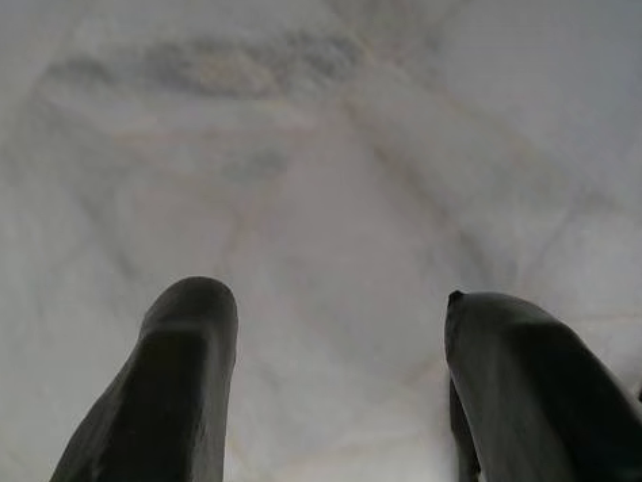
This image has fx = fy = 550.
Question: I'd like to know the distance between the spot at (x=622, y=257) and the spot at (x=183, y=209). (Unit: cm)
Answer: It comes to 51.1 centimetres.

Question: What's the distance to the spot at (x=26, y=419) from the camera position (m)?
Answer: Close to 0.647 metres.

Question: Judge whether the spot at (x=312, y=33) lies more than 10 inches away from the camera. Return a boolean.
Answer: true

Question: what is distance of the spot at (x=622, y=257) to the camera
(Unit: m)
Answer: 0.642 metres or so.

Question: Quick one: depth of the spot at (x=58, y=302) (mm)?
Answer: I'd estimate 657 millimetres.

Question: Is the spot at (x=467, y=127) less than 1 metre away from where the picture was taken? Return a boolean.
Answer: true

